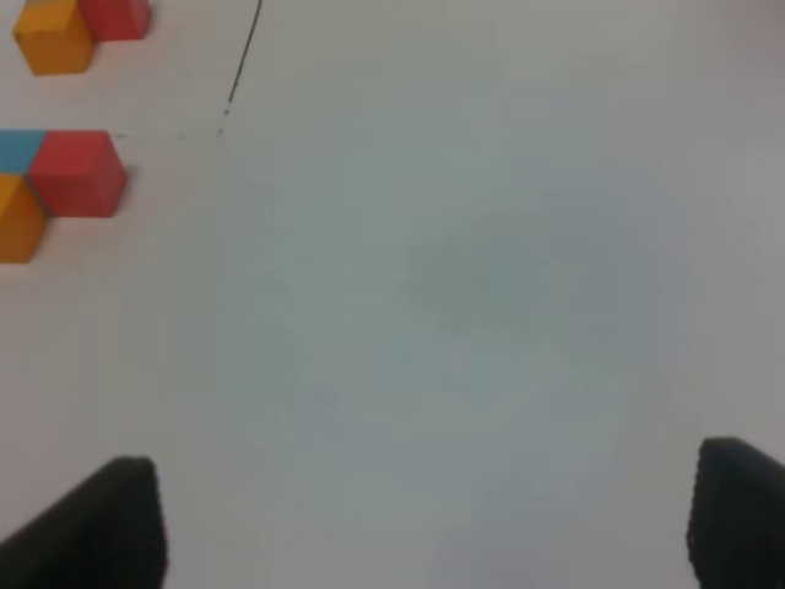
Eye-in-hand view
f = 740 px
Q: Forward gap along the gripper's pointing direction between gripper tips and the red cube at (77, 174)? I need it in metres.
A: 0.317 metres
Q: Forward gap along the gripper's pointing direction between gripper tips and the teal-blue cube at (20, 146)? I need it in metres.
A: 0.339 metres
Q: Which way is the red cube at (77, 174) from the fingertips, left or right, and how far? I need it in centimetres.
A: left: 17.9 centimetres
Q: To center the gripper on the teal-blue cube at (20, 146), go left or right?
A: left
